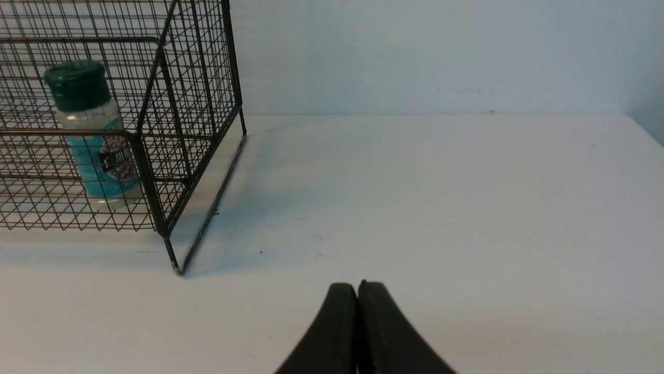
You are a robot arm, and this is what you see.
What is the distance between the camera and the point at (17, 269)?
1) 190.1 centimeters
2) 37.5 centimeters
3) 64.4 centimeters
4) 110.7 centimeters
2
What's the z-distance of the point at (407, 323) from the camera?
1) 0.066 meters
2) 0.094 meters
2
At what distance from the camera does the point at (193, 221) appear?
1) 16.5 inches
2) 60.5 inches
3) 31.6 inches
1
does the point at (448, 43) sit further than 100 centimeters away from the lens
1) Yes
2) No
2
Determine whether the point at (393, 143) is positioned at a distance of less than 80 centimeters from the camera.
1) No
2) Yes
2
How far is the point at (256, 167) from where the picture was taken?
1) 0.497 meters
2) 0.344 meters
1
